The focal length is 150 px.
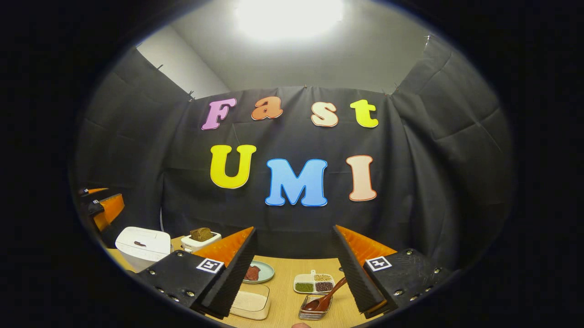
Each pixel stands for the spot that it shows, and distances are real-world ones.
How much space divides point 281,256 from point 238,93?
55.02 inches

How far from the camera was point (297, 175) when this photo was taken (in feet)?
2.66

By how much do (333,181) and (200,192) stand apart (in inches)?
32.94

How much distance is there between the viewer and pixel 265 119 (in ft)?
3.09

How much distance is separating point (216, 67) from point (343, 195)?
9.854 ft

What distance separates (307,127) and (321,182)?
40.0 cm

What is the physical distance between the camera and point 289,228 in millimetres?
732

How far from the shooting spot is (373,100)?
0.97 m

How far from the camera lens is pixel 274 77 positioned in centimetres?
205.2

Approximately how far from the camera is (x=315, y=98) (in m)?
0.99

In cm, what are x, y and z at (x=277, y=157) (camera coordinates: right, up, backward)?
(-9.3, 5.9, -85.0)

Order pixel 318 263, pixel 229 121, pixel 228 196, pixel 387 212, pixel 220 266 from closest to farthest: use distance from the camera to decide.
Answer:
pixel 220 266 → pixel 318 263 → pixel 387 212 → pixel 228 196 → pixel 229 121

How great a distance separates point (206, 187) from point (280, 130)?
641mm

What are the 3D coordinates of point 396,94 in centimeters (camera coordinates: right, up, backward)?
(91.2, 72.5, -89.5)

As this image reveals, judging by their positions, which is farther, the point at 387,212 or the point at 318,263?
the point at 387,212

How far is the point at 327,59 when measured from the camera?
60.92 inches

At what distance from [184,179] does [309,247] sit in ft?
3.19

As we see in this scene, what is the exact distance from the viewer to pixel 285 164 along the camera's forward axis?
0.83 metres

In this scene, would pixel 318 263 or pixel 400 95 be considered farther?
pixel 400 95

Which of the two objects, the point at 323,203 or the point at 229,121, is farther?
the point at 229,121

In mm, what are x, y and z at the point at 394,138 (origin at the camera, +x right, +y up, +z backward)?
(682, 213, -791)

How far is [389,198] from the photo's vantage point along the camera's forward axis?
691 millimetres

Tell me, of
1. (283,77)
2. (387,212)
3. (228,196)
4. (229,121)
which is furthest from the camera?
(283,77)
